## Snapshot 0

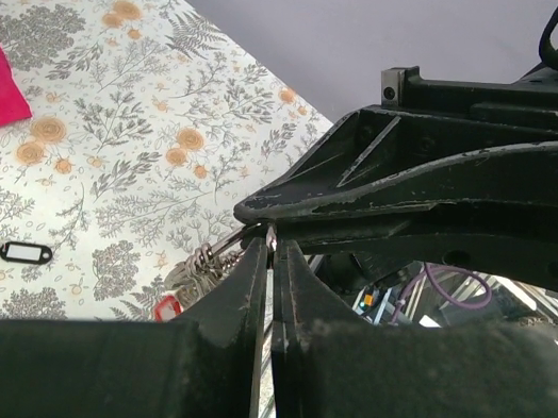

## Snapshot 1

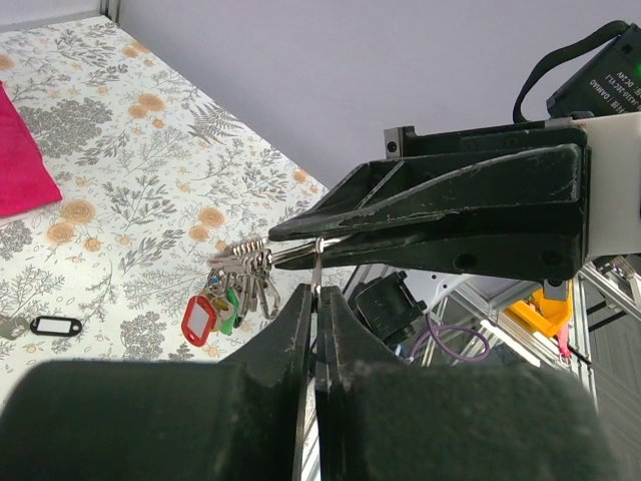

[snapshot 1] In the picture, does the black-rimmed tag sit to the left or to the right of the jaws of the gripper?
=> Left
